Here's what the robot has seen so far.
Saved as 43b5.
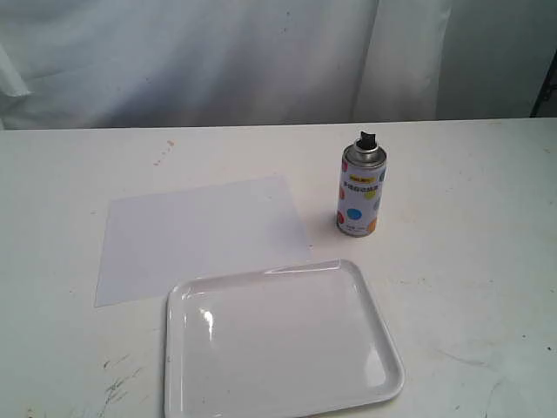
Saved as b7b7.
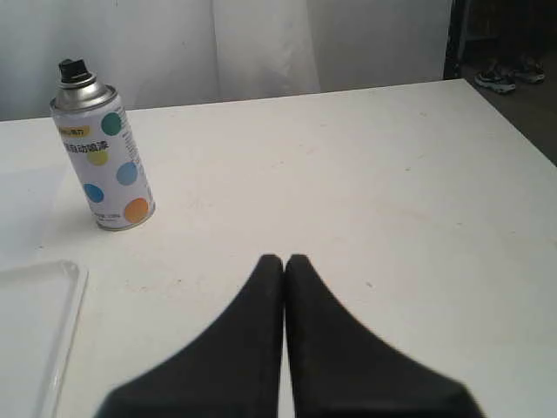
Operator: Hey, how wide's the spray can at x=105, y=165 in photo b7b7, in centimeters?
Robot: 6.0
